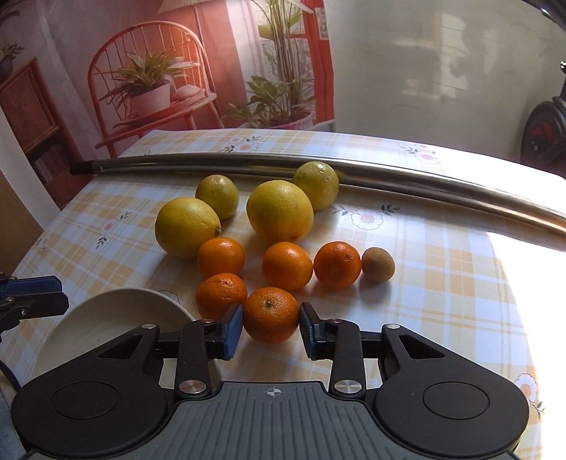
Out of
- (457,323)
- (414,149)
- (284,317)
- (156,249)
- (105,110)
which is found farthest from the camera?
(105,110)

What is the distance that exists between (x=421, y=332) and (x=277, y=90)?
980 mm

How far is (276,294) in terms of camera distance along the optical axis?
0.456ft

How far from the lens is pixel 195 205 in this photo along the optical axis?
22.2cm

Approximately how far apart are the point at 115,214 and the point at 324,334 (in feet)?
1.132

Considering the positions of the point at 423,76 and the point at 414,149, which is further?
the point at 423,76

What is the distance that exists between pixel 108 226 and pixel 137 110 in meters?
0.644

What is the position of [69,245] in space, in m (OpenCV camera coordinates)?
(-0.297, -0.003, 0.308)

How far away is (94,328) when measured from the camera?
0.200 m

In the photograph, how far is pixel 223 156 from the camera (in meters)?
0.320

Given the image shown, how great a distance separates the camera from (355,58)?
0.940m

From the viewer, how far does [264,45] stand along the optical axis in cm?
73.9

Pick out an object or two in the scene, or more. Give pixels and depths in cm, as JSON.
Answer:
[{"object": "plate", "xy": [106, 318], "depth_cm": 20.2}]

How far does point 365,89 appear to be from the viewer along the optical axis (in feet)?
3.413

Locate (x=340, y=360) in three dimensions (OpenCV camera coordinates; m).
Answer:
(0.020, 0.033, 0.071)

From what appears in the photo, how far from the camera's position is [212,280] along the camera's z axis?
0.183m

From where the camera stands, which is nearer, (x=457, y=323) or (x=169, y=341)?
(x=169, y=341)

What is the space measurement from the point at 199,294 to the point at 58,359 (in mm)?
170
